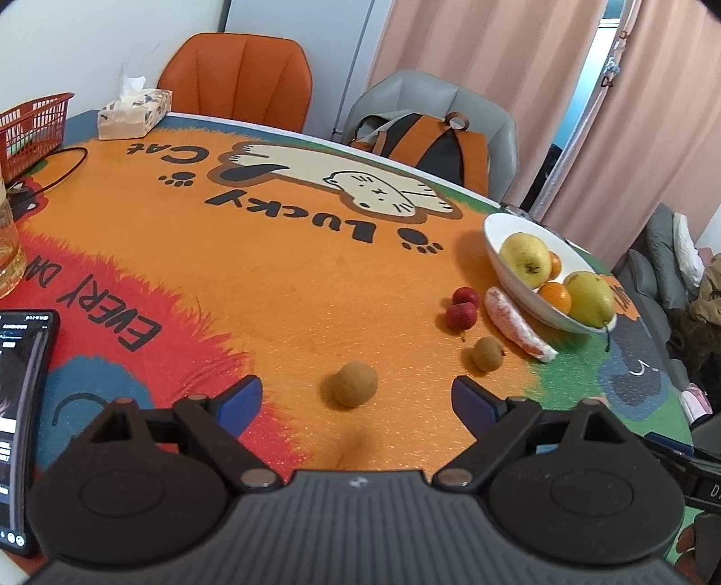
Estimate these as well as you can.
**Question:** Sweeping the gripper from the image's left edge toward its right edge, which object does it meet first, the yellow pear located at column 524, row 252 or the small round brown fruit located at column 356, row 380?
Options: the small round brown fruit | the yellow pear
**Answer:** the small round brown fruit

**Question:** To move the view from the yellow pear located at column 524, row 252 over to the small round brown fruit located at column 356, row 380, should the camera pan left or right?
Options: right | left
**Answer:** left

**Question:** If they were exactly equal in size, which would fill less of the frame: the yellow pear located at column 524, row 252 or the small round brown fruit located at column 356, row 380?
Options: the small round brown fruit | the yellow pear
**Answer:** the yellow pear

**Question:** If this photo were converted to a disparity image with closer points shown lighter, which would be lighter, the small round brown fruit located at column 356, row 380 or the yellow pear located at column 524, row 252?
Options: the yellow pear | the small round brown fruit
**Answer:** the small round brown fruit

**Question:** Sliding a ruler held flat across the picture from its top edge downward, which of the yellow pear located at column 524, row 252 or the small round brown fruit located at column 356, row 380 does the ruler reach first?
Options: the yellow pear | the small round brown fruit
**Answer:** the yellow pear

